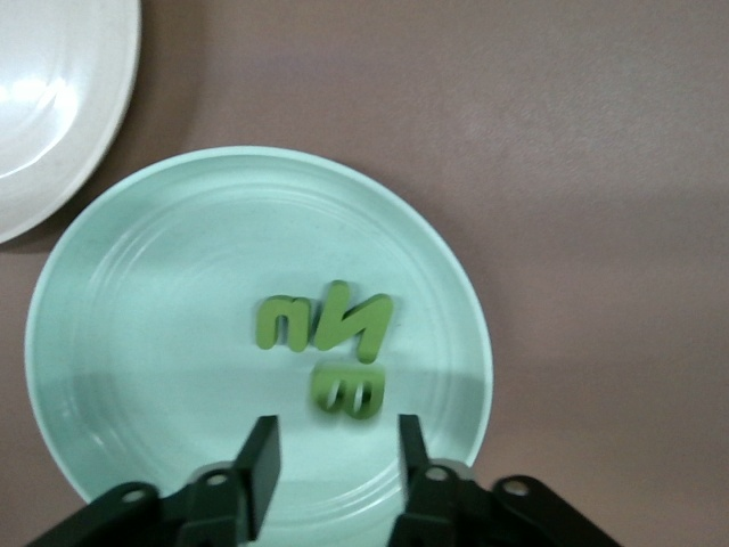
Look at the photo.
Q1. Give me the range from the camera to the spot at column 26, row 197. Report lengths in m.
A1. 0.188

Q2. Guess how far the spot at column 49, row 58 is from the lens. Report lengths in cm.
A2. 18.6

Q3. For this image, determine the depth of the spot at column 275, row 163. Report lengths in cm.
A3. 17.3

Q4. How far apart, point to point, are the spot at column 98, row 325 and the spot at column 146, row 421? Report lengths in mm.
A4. 53

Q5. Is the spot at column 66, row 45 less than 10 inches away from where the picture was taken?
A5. Yes.

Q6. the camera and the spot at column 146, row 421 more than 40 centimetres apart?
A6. No.

